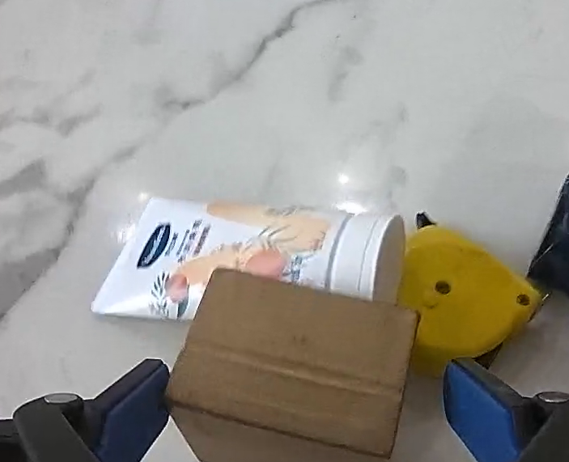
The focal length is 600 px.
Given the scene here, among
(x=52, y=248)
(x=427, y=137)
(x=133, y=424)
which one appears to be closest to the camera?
(x=133, y=424)

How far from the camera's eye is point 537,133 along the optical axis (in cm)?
27.9

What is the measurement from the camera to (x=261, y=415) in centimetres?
14.2

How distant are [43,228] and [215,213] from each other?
0.281ft

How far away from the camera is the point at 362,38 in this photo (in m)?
0.33

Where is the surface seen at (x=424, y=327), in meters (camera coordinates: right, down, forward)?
(0.047, 0.032, 0.197)

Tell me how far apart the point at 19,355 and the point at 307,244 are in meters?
0.12

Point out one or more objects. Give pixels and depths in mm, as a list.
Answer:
- white tube (255,253): 200 mm
- marble table (222,75): 311 mm
- brown cardboard box (294,389): 145 mm
- yellow tape measure (466,293): 204 mm

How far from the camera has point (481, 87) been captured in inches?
11.82

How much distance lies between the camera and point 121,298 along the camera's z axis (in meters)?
0.22

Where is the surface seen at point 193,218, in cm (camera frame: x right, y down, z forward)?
(-3.5, -0.5, 23.1)

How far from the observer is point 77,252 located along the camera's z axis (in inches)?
9.63

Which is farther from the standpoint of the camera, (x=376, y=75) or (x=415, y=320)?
(x=376, y=75)

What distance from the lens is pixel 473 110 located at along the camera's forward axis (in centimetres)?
29.0

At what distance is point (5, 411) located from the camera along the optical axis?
7.94 inches

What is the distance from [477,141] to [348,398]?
6.89 inches

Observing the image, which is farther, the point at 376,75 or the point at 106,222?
the point at 376,75

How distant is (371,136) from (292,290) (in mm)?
138
